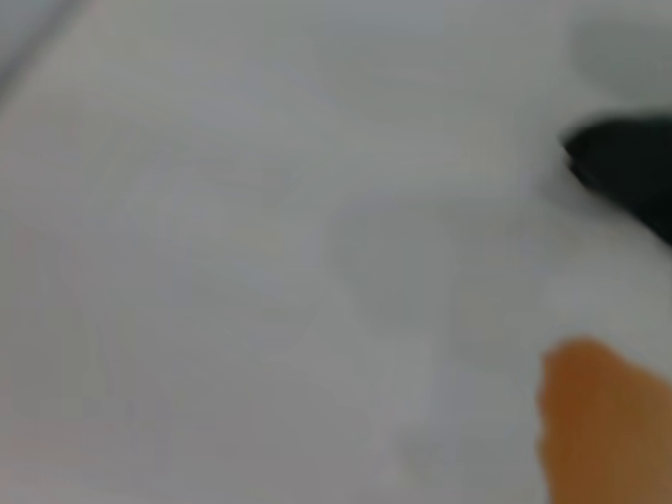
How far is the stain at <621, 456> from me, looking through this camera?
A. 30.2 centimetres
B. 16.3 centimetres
A.
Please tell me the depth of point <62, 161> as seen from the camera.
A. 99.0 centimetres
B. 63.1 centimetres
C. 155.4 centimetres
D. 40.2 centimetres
D.
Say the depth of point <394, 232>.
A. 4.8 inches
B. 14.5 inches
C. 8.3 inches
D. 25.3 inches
B.
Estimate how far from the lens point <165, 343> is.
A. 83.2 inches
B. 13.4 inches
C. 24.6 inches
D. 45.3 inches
B.
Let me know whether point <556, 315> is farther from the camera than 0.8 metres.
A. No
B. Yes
A.
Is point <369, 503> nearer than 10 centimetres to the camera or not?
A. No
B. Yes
A.
